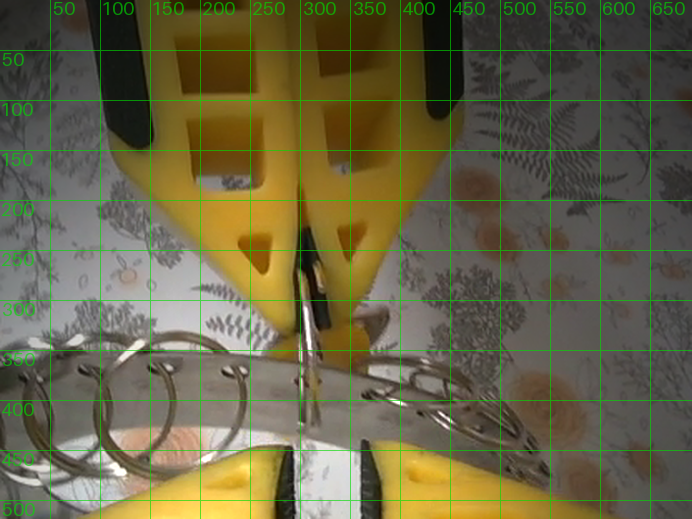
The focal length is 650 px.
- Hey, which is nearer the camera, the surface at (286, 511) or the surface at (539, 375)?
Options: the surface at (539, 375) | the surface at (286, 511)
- the surface at (286, 511)
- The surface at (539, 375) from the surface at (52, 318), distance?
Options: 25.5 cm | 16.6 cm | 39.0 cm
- 25.5 cm
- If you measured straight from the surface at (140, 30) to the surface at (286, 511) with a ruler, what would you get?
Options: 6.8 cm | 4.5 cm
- 6.8 cm
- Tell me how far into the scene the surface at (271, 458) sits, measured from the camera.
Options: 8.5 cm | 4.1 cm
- 8.5 cm
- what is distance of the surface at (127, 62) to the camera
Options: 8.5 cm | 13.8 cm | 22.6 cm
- 8.5 cm
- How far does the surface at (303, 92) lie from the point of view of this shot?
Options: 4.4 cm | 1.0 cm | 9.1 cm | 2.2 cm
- 9.1 cm
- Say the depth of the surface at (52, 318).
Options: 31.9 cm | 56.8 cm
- 31.9 cm
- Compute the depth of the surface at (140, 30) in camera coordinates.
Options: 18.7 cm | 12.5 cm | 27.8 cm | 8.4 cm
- 8.4 cm
